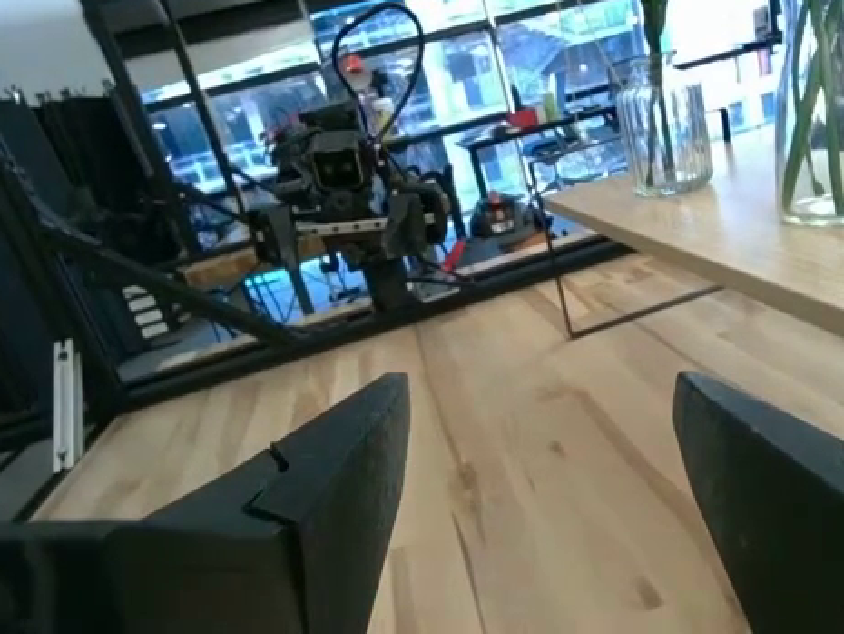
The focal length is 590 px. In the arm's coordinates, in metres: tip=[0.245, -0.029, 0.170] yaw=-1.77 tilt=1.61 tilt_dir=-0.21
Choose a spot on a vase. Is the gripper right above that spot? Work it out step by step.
Vase: pixel (839, 128)
Spot straight below the gripper: below the image
Gap right in the image: about 0.155 m
Gap up in the image: about 0.189 m
Image right, in the arm's axes = (cos(yaw), sin(yaw)) = (cos(-1.77), sin(-1.77)) = (-0.198, -0.980)
Image up, in the arm's axes = (-sin(yaw), cos(yaw)) = (0.980, -0.198)
Move = gap right * image right + gap up * image up = 0.155 * (-0.198, -0.980) + 0.189 * (0.980, -0.198) = (0.155, -0.189) m
New position = tip + move = (0.245, -0.029) + (0.155, -0.189) = (0.400, -0.218) m
Length of the move = sqrt(0.155^2 + (-0.189)^2) = 0.244 m
Lined up (within 0.02 m)? 0.244 >= 0.02, so no
